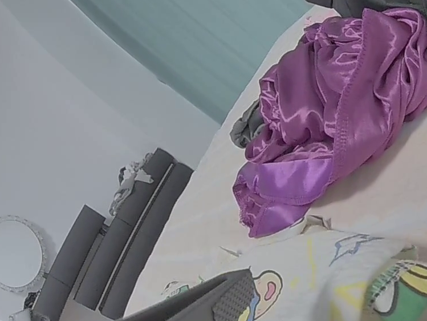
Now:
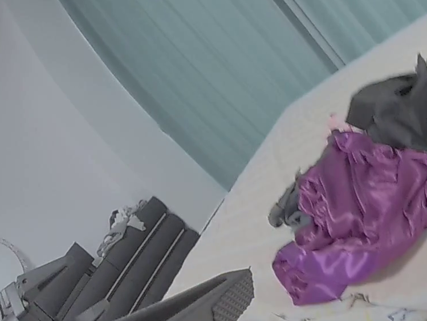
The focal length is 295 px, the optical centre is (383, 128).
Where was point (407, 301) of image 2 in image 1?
[378, 224]
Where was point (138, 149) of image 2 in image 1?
[136, 103]
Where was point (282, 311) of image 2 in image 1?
[239, 246]
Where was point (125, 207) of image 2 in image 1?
[132, 162]
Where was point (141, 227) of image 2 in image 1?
[148, 180]
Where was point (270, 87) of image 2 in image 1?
[263, 20]
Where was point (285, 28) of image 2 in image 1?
out of view
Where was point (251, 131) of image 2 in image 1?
[249, 69]
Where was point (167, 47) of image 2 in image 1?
out of view
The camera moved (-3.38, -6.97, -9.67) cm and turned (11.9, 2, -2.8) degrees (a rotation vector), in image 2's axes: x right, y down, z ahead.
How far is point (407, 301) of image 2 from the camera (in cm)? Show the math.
Match in image 1: (378, 224)
Lens distortion: too large to triangulate
Depth ~ 25.3 cm
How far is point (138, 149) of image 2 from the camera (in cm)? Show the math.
Match in image 1: (136, 103)
Lens distortion: too large to triangulate
Depth ~ 182.1 cm
